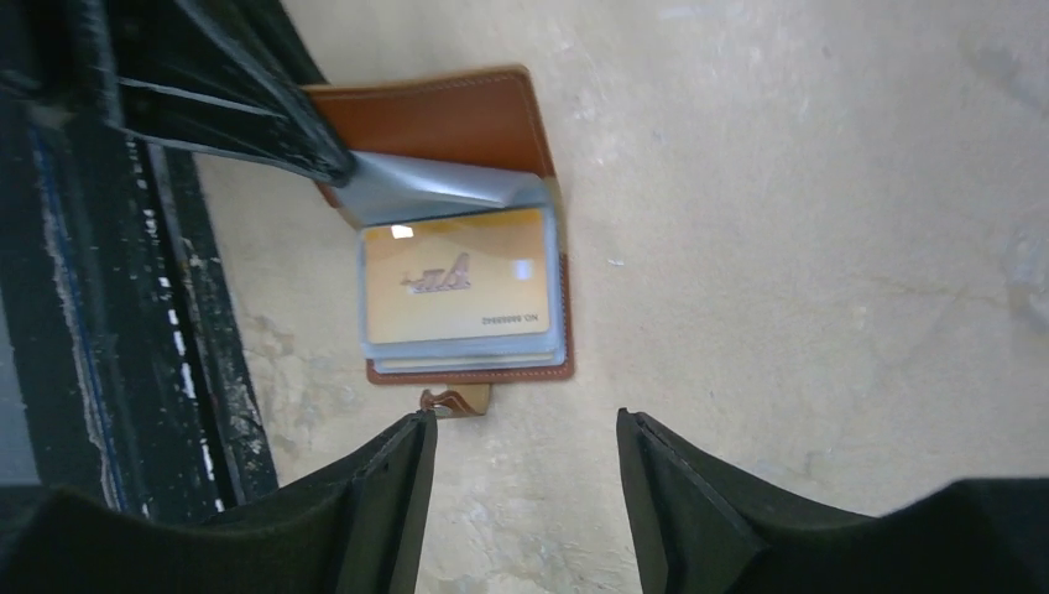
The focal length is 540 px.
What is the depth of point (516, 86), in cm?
18.4
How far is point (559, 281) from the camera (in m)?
0.237
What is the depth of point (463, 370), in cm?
25.3
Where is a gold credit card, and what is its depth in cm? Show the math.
Position in the image: (453, 269)
Endpoints: (365, 282), (546, 270)
Size in the image = √((546 - 365)² + (282 - 270)²) = 181 px
True size ≈ 8.5 cm
Distance from the camera = focal length × true size / size in the image = 540 × 8.5 / 181 = 25.4 cm
